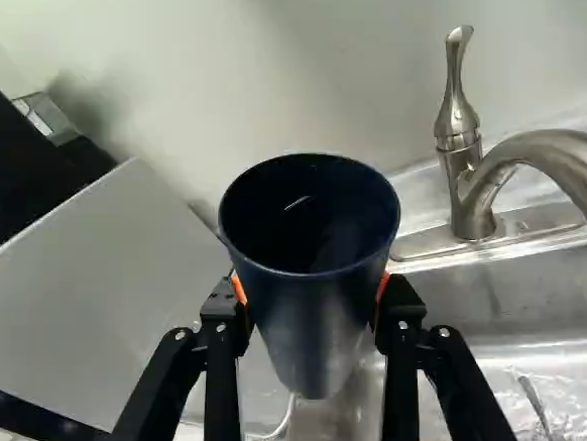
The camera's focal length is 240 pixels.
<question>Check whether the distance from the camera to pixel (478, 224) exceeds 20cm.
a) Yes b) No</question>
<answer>a</answer>
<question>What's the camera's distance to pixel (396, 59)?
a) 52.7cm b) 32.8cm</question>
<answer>b</answer>
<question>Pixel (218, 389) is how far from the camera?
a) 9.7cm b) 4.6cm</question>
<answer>a</answer>
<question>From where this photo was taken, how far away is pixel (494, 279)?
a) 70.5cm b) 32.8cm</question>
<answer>b</answer>
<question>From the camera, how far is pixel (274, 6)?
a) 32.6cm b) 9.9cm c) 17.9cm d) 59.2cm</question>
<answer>a</answer>
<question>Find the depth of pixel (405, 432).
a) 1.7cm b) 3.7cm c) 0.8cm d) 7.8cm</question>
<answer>d</answer>
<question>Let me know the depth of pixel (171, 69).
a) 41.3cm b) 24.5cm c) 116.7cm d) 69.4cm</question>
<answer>a</answer>
